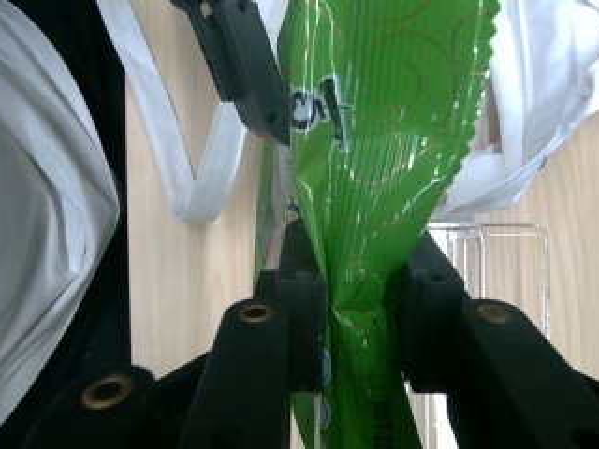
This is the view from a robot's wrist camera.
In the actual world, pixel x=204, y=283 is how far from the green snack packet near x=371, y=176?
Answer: 25.6 cm.
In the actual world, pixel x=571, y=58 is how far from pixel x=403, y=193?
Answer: 24.6 cm.
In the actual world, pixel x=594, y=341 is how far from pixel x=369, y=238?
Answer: 36.0 cm.
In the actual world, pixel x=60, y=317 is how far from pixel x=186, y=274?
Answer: 12.9 cm.
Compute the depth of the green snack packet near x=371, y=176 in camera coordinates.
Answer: 7.8 cm.
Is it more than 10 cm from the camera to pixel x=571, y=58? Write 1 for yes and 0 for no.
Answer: 1
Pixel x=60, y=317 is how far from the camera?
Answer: 35.1 cm.
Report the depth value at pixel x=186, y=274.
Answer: 31.3 cm.
